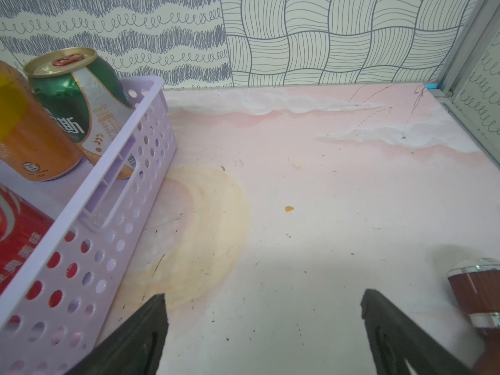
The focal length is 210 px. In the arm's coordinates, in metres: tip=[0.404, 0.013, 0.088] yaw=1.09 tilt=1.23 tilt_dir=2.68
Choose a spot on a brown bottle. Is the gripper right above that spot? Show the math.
Brown bottle: at (498, 302)
Going straight down, the gripper lands at: (268, 337)
Offset right in the image ≈ 0.139 m
Offset up in the image ≈ 0.012 m
Image right, in the arm's axes = (cos(yaw), sin(yaw)) = (cos(1.09), sin(1.09)) = (0.462, 0.887)
Image up, in the arm's axes = (-sin(yaw), cos(yaw)) = (-0.887, 0.462)
Move = offset right × image right + offset up × image up = 0.139 × (0.462, 0.887) + 0.012 × (-0.887, 0.462) = (0.054, 0.129) m
Target = tip + move = (0.404, 0.013) + (0.054, 0.129) = (0.458, 0.142) m
Length of the move = √(0.054² + 0.129²) = 0.140 m
Lined up (within 0.02 m)? 0.140 ≥ 0.02, so no
